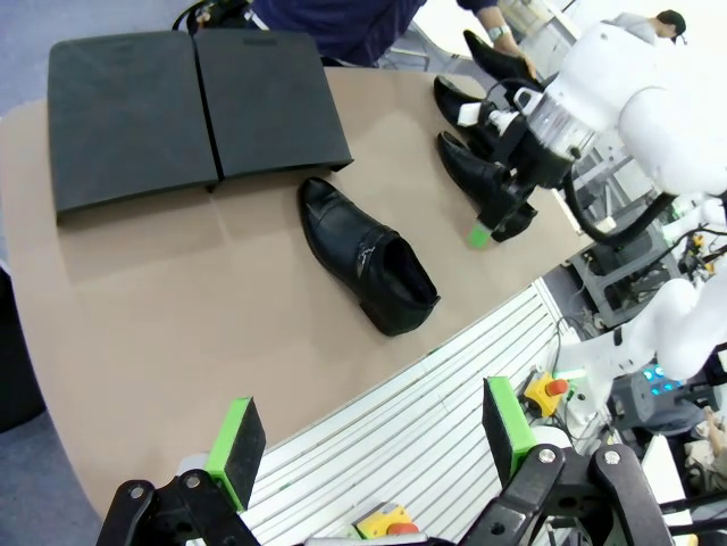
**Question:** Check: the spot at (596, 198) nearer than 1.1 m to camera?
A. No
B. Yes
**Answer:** A

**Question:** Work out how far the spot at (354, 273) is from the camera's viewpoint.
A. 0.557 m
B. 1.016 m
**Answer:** A

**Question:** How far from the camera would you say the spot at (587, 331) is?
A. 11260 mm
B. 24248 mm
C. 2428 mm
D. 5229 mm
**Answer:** C

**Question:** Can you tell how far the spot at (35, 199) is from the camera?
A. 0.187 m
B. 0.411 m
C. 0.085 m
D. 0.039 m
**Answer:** B

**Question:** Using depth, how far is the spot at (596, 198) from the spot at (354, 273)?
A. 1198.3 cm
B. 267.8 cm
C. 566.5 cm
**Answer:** B

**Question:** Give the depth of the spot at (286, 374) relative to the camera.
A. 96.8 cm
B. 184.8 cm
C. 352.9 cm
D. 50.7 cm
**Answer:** D

